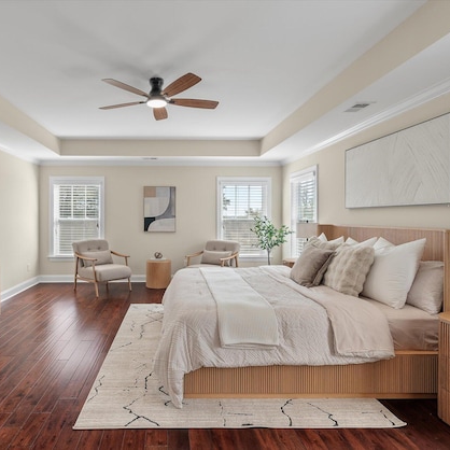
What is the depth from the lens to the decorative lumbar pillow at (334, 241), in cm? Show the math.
Edge pixels: (317, 237), (344, 241)
Real size across the view ≈ 35.4 cm
Size in the image = √((344 - 317)² + (241 - 237)²) = 27 px
Focal length ≈ 330 px
Distance from the camera = focal length · real size / size in the image = 330 · 35.4 / 27 = 432.7 cm
